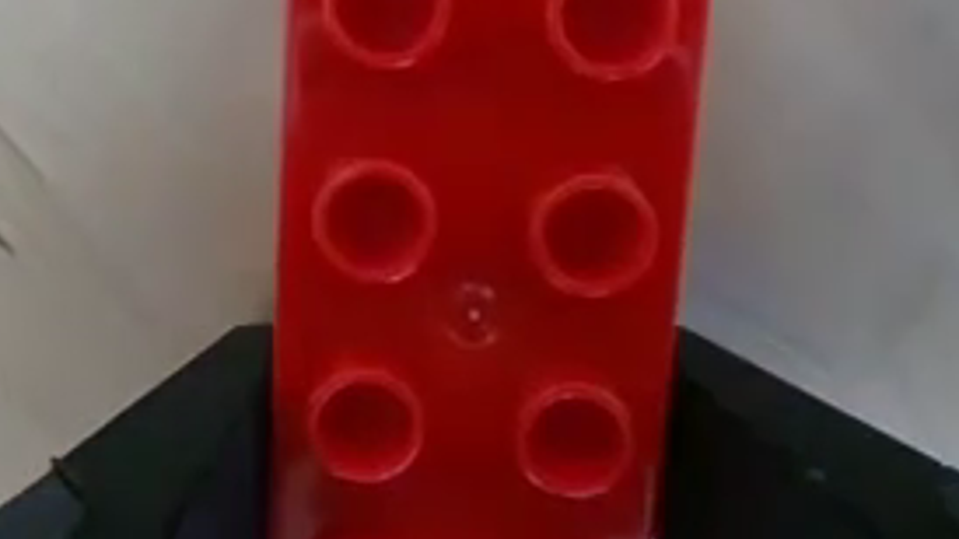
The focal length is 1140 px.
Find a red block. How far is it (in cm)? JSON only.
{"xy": [495, 19], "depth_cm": 8.0}
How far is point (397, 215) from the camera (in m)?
0.09
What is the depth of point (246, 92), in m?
0.10
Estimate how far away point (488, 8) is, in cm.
8.0
